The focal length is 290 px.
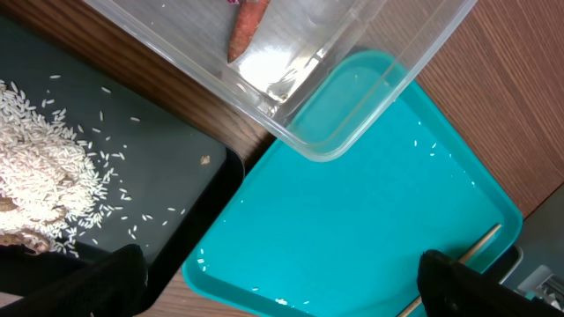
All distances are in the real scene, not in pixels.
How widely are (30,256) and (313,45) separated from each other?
30.0 cm

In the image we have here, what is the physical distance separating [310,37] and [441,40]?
11.3 centimetres

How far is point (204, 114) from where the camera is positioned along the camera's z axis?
0.803 feet

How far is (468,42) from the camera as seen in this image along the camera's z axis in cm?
29.2

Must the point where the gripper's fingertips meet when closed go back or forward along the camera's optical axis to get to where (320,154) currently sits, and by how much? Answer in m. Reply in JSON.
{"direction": "forward", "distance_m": 0.074}

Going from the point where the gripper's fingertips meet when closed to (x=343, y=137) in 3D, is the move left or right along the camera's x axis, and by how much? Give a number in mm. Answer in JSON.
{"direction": "right", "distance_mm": 37}

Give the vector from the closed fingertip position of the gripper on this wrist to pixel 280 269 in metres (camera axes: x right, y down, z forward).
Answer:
(-0.002, 0.096, 0.241)

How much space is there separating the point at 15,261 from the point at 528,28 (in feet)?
1.770

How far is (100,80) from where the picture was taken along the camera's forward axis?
210mm

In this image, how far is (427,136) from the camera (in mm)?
320

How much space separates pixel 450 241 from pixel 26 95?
0.498 m

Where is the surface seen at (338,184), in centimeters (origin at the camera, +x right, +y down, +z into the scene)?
(6.1, 2.7, 31.1)

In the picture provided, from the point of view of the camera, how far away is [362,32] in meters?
0.253

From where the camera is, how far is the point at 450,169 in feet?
1.151

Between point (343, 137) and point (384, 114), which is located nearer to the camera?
point (343, 137)

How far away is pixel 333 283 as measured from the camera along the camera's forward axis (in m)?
0.371

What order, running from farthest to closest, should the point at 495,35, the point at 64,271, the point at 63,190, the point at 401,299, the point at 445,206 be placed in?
the point at 401,299, the point at 445,206, the point at 495,35, the point at 64,271, the point at 63,190

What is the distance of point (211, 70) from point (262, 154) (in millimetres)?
89

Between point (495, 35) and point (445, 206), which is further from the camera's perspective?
point (445, 206)

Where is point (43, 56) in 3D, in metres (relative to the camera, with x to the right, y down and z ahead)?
(-0.165, -0.071, 0.196)

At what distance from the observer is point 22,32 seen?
0.188m

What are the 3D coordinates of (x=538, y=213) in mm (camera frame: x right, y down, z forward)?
(390, 82, 431)

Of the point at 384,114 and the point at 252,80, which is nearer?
the point at 252,80

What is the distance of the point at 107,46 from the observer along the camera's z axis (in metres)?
0.206

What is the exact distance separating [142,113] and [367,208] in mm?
255

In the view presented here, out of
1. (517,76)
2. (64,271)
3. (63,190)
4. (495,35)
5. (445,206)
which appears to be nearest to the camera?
(63,190)

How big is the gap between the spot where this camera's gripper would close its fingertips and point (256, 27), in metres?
0.171
